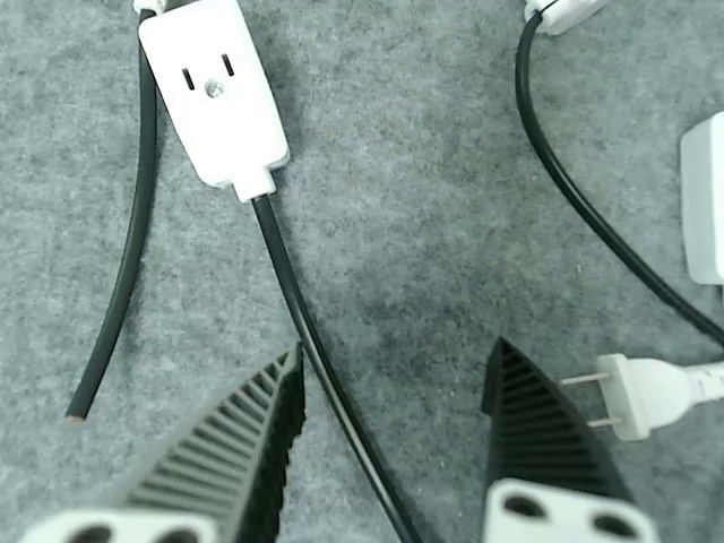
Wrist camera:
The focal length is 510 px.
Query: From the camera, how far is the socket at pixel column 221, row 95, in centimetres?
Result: The camera is 14.7 cm from the socket at pixel column 221, row 95.
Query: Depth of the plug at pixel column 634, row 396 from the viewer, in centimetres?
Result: The camera is 14.3 cm from the plug at pixel column 634, row 396.
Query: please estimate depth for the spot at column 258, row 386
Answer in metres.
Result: It's roughly 0.106 m from the lens.
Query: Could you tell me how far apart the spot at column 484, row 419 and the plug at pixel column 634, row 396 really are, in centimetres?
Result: Straight line: 4.2 cm.
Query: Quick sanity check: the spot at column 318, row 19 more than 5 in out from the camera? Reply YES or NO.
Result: YES
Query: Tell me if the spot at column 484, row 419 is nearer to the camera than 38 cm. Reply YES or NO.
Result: YES
